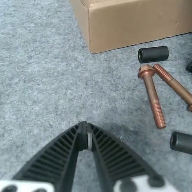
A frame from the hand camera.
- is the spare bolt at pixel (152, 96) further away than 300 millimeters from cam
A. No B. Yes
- A
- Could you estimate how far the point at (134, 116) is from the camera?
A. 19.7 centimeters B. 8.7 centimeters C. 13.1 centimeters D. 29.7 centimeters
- A
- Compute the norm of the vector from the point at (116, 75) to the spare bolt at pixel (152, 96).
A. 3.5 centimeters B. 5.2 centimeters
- B
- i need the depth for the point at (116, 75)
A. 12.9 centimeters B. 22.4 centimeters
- B
